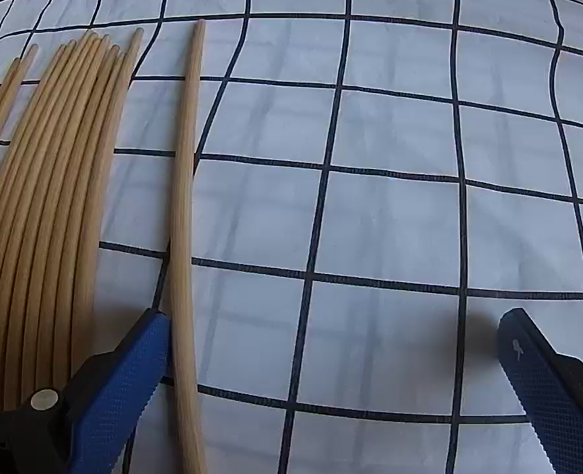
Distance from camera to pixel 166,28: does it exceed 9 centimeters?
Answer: yes
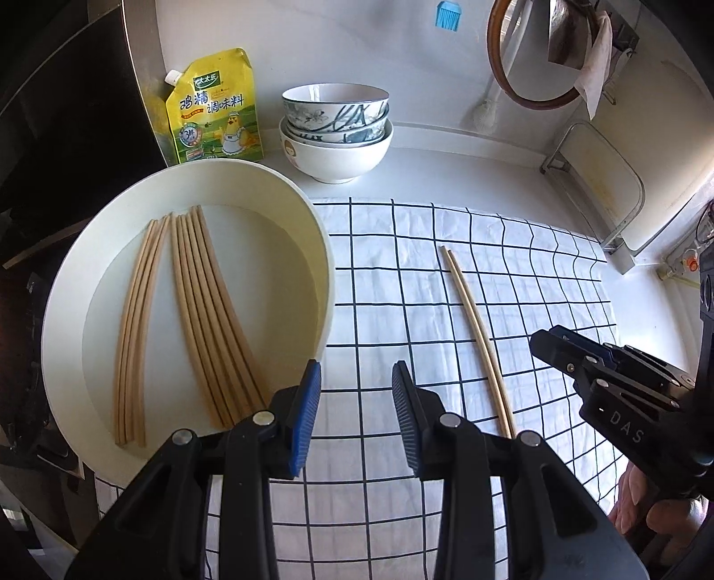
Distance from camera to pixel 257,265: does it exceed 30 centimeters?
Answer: no
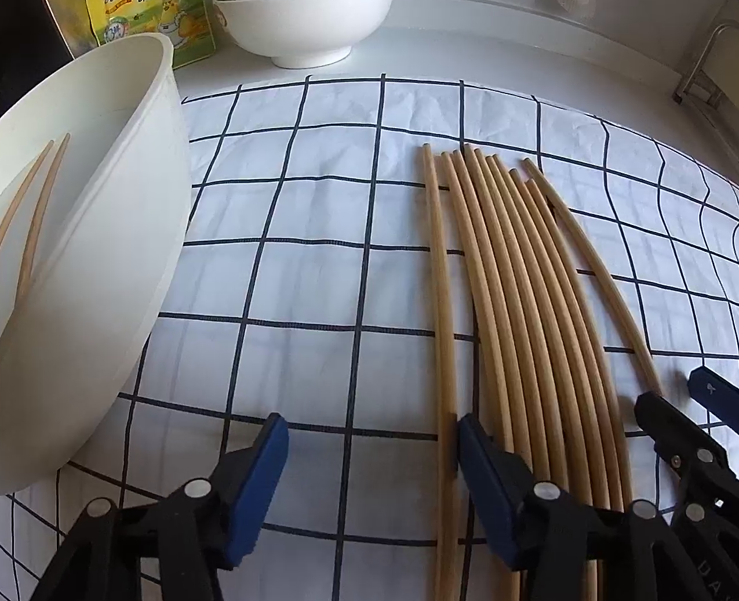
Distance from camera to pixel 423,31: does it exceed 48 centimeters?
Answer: no
